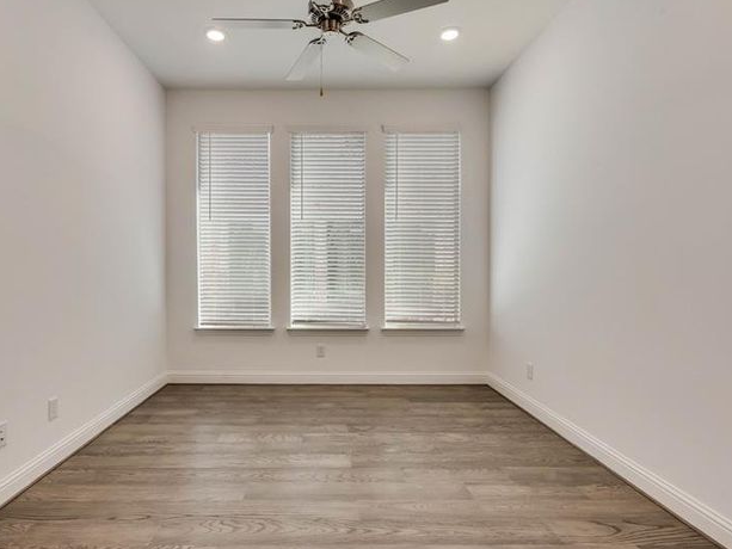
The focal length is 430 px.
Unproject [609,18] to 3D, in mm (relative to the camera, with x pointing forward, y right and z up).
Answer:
(2474, 1330, 1419)

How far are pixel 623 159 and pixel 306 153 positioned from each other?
2.65 meters

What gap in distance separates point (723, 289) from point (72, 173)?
3.29m

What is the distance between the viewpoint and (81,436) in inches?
99.2

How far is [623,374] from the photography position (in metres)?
2.38

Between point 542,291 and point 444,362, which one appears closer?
point 542,291

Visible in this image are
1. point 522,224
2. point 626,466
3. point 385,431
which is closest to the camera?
point 626,466

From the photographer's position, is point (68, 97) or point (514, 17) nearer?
point (68, 97)

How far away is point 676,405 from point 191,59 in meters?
3.88

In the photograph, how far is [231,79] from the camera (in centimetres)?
376

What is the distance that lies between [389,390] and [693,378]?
242 cm

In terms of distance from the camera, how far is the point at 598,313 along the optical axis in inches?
102

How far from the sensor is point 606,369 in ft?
8.32

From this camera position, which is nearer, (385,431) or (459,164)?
(385,431)

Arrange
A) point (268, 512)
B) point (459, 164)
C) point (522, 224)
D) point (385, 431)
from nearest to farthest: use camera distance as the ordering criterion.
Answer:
point (268, 512) < point (385, 431) < point (522, 224) < point (459, 164)

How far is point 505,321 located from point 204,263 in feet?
9.35

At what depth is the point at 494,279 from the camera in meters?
4.13

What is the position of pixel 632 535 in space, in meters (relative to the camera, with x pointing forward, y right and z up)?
(1.88, 1.09, -1.07)

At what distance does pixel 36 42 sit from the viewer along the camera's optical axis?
2102 mm

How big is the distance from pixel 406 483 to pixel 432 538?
45 cm

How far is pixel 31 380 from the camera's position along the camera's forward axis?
6.84 ft

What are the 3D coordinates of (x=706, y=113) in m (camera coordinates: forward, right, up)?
(1.88, 1.39, 0.66)

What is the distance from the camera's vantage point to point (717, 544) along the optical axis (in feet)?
6.02
